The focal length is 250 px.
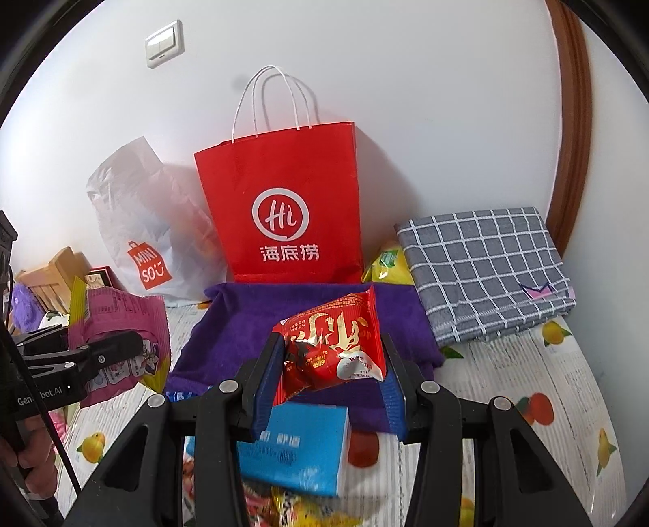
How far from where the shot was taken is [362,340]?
10.3cm

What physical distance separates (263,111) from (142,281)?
0.39 metres

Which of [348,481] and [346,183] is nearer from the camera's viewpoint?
[348,481]

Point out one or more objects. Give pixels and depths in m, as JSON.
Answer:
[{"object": "red snack packet", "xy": [337, 345], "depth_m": 0.104}, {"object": "folded grey checked cloth", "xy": [487, 268], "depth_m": 0.368}, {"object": "blue packet", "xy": [296, 446], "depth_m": 0.181}, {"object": "yellow packet", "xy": [385, 264], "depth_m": 0.405}]

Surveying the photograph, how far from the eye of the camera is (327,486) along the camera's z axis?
15.2 cm

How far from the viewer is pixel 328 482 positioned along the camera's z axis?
155 mm

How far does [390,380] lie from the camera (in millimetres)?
85

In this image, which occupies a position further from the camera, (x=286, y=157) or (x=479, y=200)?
(x=479, y=200)

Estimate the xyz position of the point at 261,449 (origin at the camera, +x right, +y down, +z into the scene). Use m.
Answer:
(-0.061, 0.156, 0.178)

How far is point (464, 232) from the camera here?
397mm

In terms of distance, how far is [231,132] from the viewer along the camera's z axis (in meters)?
0.36

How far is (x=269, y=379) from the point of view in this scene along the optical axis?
84mm

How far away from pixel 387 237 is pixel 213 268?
332mm

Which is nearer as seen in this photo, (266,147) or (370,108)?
(266,147)

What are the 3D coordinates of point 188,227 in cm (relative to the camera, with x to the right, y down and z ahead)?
(-24.0, -8.2, 37.2)

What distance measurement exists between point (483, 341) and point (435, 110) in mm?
379

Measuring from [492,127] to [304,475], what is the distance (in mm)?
564

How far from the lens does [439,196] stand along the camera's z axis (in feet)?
1.38
